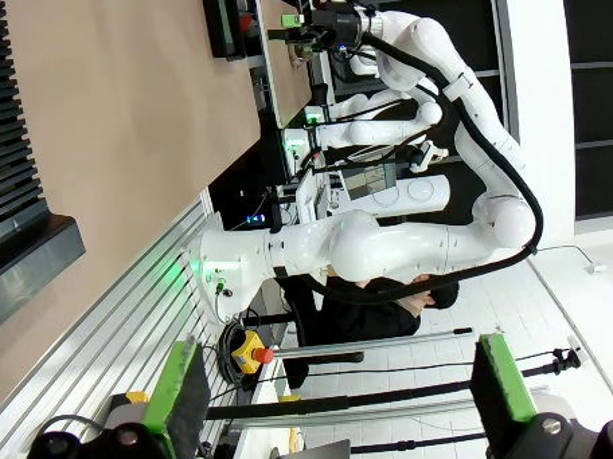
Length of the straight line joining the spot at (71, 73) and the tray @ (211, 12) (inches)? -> Roughly 19.1 inches.
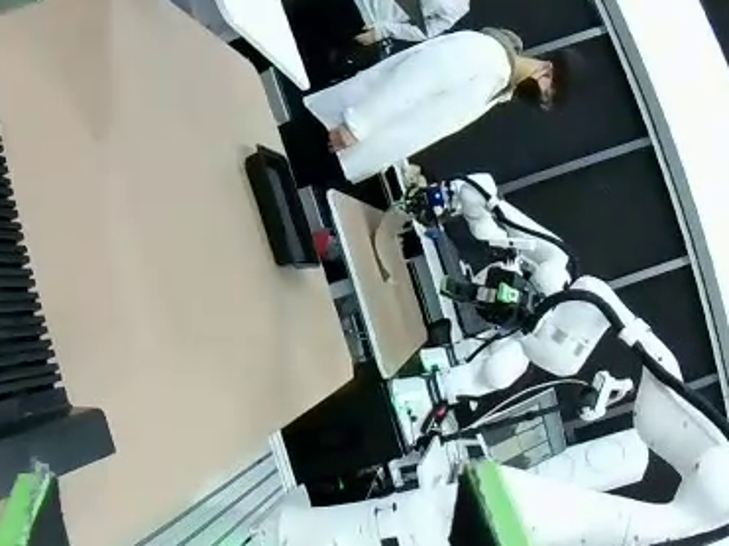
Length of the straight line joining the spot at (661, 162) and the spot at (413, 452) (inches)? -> Roughly 133.8 inches.
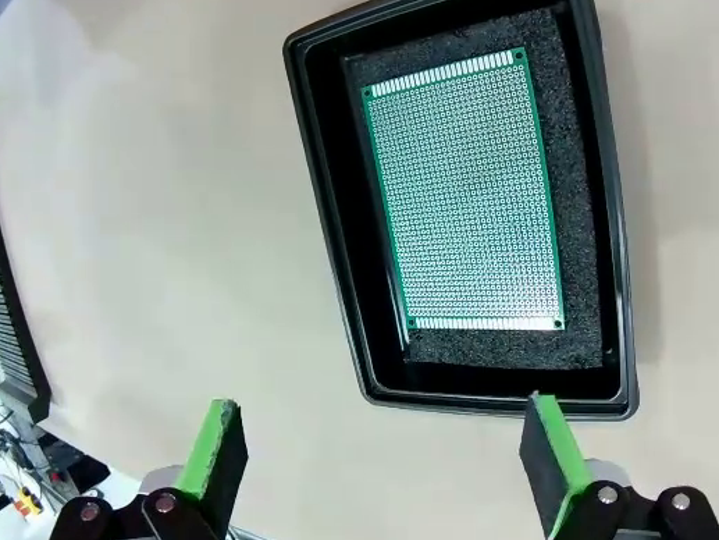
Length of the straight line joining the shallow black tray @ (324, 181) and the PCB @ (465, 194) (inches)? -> Roughly 2.6 inches.
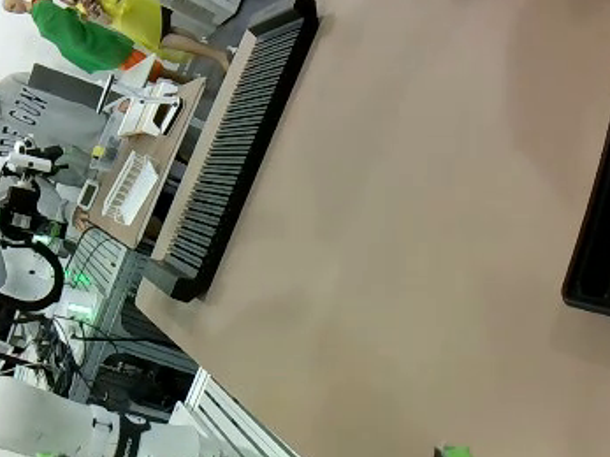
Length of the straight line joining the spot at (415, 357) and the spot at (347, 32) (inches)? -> Roughly 19.2 inches.
